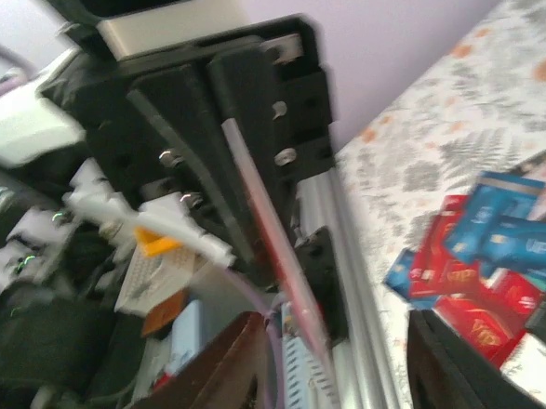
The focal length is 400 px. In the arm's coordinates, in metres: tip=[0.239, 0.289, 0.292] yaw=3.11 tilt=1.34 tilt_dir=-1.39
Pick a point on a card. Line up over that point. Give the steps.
Card: at (268, 215)
Spot straight below the gripper: below the picture
Gap right in the picture ≈ -0.008 m
Gap up in the picture ≈ 0.028 m
Picture right, in the arm's axes = (cos(yaw), sin(yaw)) = (cos(3.11), sin(3.11)) = (-1.000, 0.032)
Picture up, in the arm's axes = (-sin(yaw), cos(yaw)) = (-0.032, -1.000)
Move = gap right × picture right + gap up × picture up = -0.008 × (-1.000, 0.032) + 0.028 × (-0.032, -1.000) = (0.007, -0.028) m
Goal = tip + move = (0.239, 0.289) + (0.007, -0.028) = (0.246, 0.261) m
Length of the move = √(0.007² + (-0.028)²) = 0.029 m
Lined up already (within 0.02 m)? 0.029 ≥ 0.02, so no
